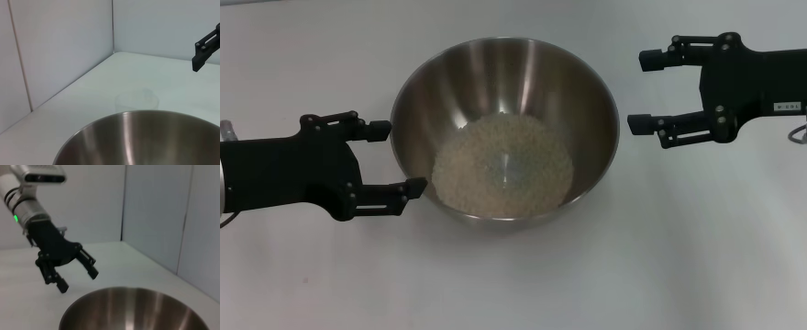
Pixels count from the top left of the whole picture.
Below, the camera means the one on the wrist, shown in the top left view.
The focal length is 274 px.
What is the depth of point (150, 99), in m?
0.591
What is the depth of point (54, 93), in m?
0.608
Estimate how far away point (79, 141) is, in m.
0.344
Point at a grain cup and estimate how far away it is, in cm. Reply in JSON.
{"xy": [136, 99], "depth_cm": 59.0}
